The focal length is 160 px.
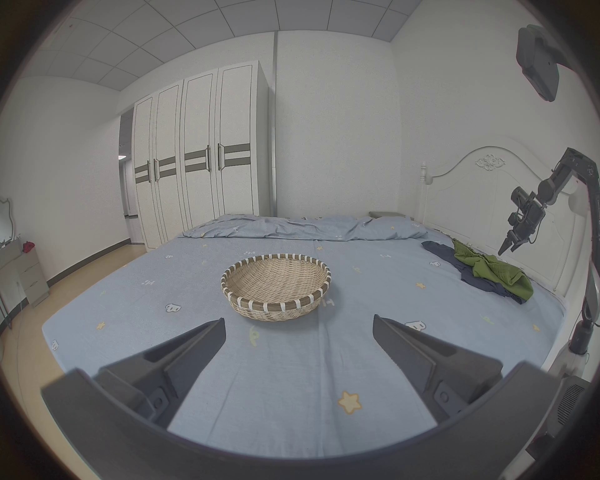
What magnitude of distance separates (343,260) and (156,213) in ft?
6.332

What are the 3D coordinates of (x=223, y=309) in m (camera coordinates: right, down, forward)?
(-0.191, 0.174, 0.364)

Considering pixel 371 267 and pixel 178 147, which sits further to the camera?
pixel 178 147

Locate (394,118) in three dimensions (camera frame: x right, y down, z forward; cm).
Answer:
(115.1, -148.6, 150.9)

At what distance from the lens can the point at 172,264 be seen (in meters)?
0.582

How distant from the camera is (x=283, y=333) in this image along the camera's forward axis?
0.306 m

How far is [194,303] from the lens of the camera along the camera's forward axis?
14.75 inches

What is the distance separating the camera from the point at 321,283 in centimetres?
41.3

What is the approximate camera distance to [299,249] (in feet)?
2.441

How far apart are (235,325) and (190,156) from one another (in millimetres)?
1587

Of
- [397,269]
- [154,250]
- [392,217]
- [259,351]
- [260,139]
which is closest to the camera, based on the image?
[259,351]

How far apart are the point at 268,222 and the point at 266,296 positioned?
0.617 m

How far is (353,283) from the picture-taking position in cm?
48.3

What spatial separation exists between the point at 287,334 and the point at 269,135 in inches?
75.28

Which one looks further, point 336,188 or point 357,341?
point 336,188

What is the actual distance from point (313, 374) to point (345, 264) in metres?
0.436

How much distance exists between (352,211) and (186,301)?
6.088 ft

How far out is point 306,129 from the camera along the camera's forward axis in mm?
1616

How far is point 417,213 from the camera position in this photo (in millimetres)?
1352

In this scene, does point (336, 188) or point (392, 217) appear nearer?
point (392, 217)

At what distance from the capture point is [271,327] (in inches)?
12.72

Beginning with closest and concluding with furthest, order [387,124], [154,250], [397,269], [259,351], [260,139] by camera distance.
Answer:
[259,351] < [397,269] < [154,250] < [260,139] < [387,124]

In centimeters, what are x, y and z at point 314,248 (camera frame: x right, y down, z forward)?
(6.8, 4.0, 75.5)
